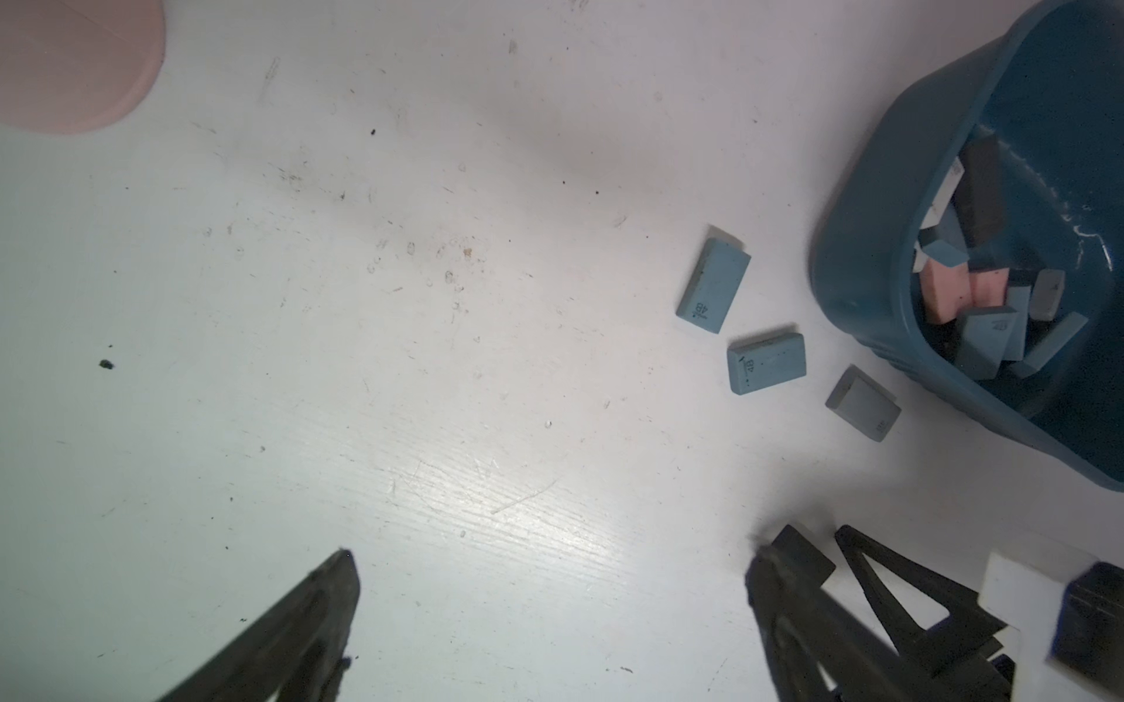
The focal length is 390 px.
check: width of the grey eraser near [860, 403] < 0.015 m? no
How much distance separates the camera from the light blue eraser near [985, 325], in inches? 9.3 in.
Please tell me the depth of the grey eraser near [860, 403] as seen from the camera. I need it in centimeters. I'd estimate 24.7 cm.
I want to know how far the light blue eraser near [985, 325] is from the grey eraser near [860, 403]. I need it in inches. Looks like 3.2 in.
